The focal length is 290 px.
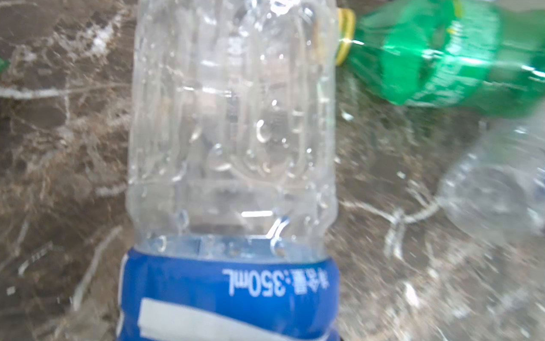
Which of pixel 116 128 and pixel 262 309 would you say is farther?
pixel 116 128

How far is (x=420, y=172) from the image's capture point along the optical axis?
9.22 inches

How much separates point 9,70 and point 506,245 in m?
0.36

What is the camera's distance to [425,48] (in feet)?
0.60

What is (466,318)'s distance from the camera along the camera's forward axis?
229mm

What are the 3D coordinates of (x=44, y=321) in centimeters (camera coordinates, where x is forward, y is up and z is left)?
(11.5, -6.6, 10.6)

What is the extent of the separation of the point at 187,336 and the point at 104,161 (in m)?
0.12

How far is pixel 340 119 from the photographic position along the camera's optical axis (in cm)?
21.0

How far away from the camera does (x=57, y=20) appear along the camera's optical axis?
13.9 centimetres

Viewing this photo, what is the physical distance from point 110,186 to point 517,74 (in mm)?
242

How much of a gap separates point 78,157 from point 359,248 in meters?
0.18

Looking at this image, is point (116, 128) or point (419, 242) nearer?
point (116, 128)

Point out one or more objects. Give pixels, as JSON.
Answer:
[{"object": "clear plastic bottle", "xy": [232, 105]}]

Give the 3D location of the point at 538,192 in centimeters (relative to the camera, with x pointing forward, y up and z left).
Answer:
(19.9, -1.3, -15.5)

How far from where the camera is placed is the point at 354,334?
18.5cm

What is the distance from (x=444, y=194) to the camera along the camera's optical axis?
0.759 feet

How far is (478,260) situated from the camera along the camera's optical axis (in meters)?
0.24

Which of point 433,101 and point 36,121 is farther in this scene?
point 433,101
